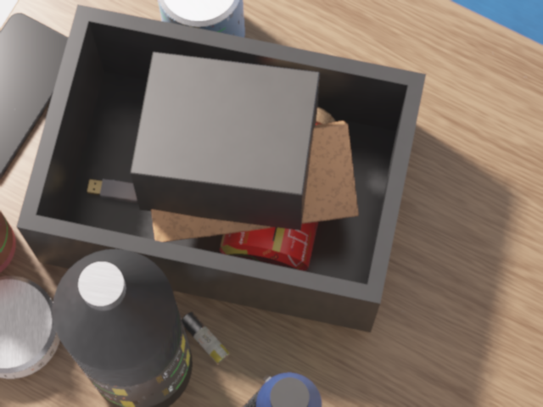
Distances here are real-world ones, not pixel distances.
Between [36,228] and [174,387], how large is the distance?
0.566 feet

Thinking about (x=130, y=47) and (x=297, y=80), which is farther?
(x=130, y=47)

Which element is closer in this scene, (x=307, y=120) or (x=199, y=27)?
(x=307, y=120)

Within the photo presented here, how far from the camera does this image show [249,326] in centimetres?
127.5

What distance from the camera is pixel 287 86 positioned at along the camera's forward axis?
1.16 m

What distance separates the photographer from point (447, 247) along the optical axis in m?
1.29

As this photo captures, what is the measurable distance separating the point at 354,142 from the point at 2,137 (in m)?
0.32

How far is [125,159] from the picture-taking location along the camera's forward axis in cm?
131.5

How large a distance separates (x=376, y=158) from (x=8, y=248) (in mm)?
337

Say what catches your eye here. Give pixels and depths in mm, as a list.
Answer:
- USB stick (113, 190): 1297 mm
- bottle (124, 329): 1002 mm

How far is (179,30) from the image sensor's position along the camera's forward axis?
4.015 feet

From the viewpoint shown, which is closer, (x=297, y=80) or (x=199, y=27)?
(x=297, y=80)

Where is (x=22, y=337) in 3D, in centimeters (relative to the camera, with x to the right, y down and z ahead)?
(-21.2, 11.4, 123.7)

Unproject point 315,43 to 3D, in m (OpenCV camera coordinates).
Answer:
(0.041, -0.148, 1.349)

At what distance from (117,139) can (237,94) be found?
197mm

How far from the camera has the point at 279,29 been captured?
1353 millimetres

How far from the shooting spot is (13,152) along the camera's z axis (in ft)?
4.30

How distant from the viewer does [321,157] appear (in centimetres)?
120.9
